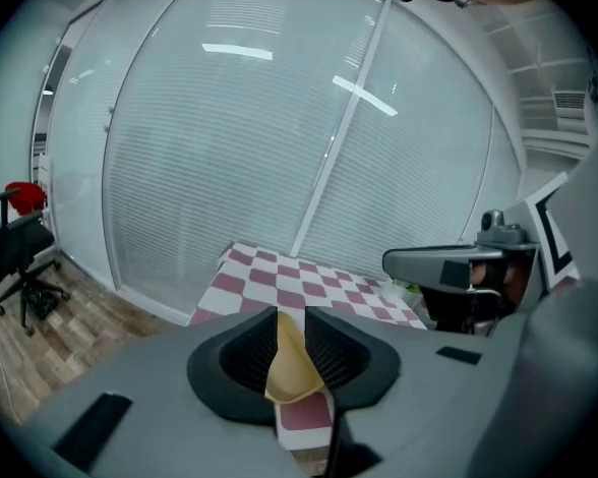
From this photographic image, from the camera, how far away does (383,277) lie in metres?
0.81

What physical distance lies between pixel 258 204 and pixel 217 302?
1.301ft

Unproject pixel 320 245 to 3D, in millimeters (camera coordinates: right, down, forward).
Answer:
(100, 31, 697)

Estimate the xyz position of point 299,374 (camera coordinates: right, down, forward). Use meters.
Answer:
(0.003, 0.250, 0.231)

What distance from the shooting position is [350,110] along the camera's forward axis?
0.46m

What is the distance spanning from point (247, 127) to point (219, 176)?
8.43 inches

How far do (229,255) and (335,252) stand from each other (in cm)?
46.8

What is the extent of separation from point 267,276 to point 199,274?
17.08 inches

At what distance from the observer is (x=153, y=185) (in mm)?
474

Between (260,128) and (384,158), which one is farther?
(384,158)

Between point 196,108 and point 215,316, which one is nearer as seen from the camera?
point 215,316

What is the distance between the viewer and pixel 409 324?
18.71 inches

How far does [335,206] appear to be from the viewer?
0.64 meters

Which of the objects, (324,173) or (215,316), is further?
(324,173)

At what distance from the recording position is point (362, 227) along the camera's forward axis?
68.7 cm

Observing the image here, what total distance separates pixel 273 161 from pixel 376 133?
0.45 metres

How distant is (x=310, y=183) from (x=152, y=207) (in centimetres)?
70.6

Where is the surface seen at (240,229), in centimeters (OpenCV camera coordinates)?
(-24.4, -4.0, 61.4)

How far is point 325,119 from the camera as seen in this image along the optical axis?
0.49 meters

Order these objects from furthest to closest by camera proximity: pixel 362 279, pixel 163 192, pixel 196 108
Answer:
1. pixel 362 279
2. pixel 163 192
3. pixel 196 108

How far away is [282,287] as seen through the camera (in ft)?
1.49

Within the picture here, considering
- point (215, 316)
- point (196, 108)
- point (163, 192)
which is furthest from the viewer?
point (163, 192)

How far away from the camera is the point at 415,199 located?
66.1cm
